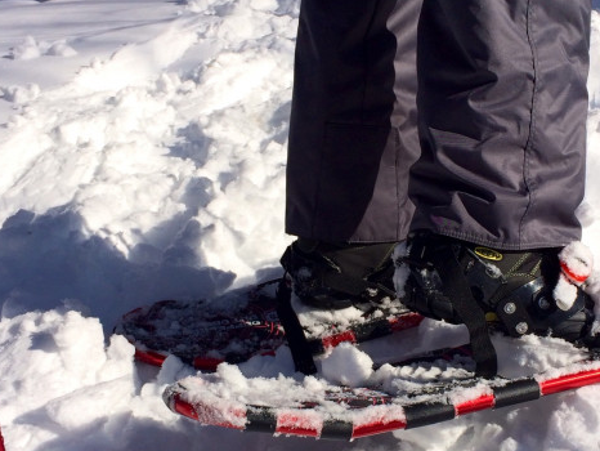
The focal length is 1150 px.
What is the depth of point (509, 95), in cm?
118.2
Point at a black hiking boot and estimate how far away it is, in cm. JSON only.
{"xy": [516, 295], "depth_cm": 126.0}
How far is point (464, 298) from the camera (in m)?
1.242
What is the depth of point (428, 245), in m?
1.253
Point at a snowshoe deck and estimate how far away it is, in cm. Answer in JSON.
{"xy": [443, 379], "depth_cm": 129.3}
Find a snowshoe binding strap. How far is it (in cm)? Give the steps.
Pixel: (294, 329)
Edges: (280, 281), (307, 373)
Size in pixels = sqrt((307 - 280)**2 + (373 - 281)**2) = 96 px
Actual size ~ 11.7 cm
Distance = focal length * actual size / size in pixels = 1150 * 11.7 / 96 = 140.2 cm
